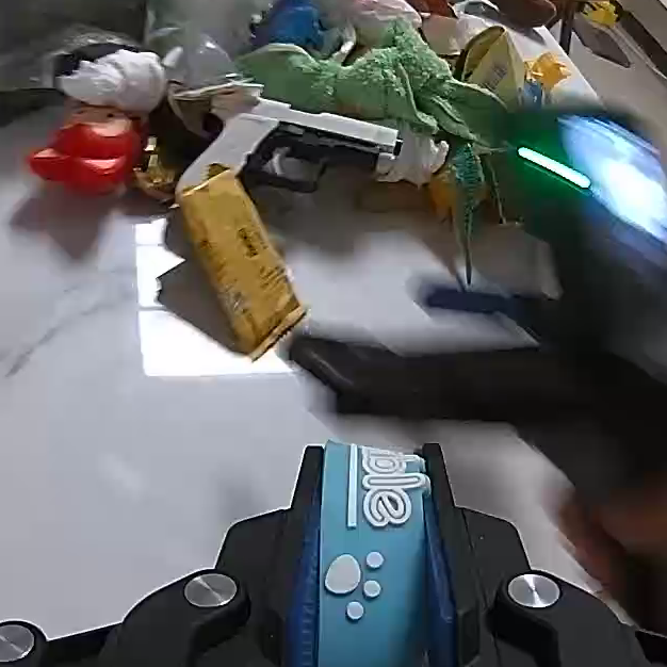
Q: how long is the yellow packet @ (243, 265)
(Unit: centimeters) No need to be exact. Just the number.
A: 9
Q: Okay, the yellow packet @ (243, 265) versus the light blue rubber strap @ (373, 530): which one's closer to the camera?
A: light blue rubber strap
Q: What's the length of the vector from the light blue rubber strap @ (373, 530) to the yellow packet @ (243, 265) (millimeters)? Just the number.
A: 240
